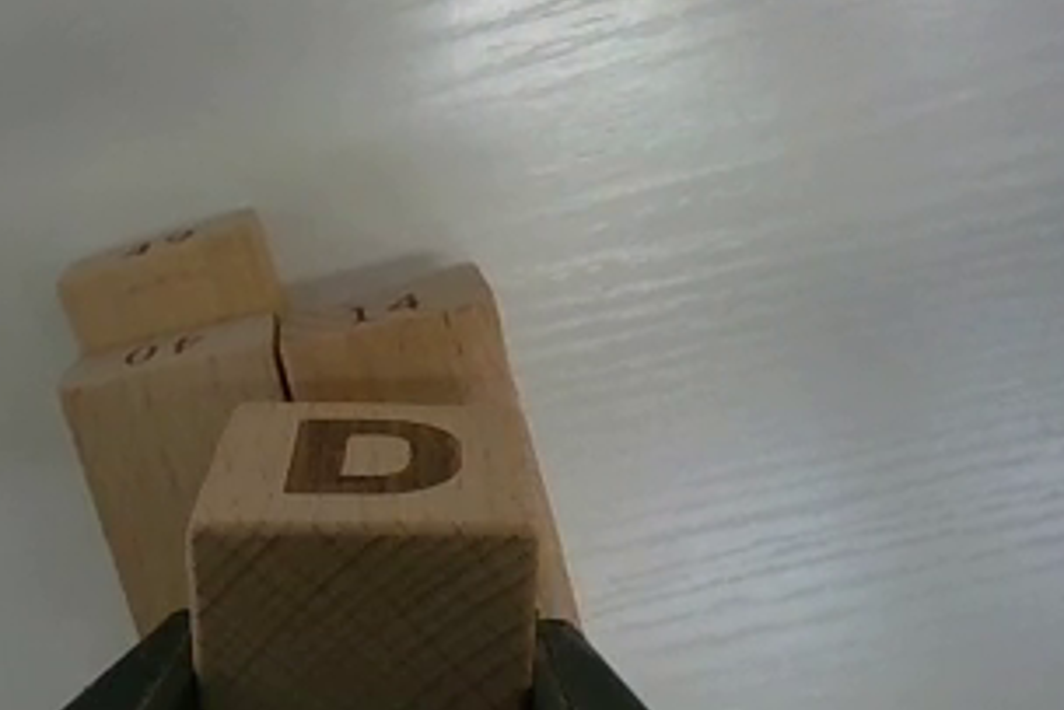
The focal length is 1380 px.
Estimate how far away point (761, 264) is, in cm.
18.0
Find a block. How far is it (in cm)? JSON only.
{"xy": [362, 543], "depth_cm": 11.8}
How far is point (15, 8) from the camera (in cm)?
16.3
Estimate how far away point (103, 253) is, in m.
0.17
